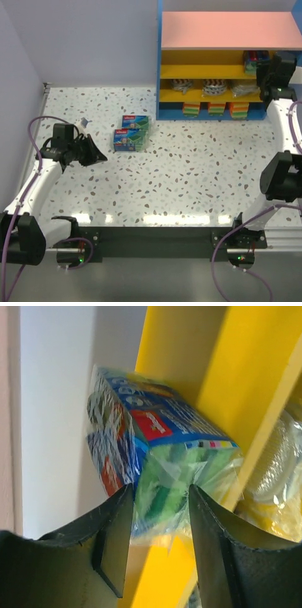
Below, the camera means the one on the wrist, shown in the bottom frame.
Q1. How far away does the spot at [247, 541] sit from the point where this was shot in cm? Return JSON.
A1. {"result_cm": 6.9}

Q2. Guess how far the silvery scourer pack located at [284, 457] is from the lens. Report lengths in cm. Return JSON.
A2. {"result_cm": 20.6}

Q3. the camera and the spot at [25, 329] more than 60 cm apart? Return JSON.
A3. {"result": false}

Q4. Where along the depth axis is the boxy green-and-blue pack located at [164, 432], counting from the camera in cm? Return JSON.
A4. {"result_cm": 14.1}

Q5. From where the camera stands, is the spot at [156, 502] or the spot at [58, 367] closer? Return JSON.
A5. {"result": "spot at [156, 502]"}

